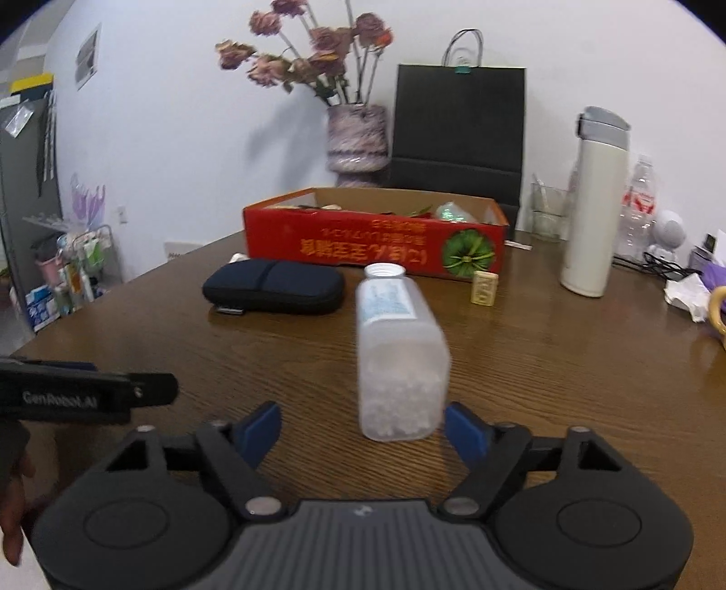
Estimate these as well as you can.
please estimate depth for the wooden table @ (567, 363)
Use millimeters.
approximately 236 millimetres

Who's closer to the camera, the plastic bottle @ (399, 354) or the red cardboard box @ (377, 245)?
the plastic bottle

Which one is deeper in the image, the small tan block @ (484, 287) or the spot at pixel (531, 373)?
the small tan block @ (484, 287)

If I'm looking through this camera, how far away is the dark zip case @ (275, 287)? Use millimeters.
approximately 294 millimetres

